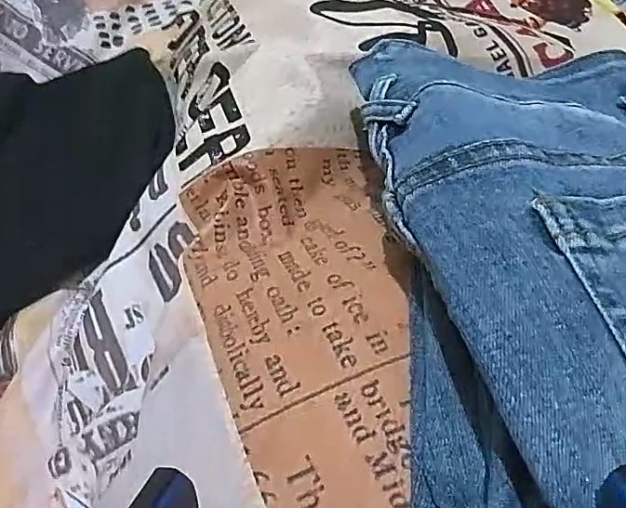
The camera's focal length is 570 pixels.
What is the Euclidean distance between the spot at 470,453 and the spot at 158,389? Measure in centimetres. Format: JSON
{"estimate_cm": 11.9}

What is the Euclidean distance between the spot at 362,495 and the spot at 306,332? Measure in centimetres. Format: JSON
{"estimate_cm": 6.5}

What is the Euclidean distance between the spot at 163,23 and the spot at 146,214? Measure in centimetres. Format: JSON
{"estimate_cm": 31.7}

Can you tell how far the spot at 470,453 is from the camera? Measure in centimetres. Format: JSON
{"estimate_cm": 14.1}

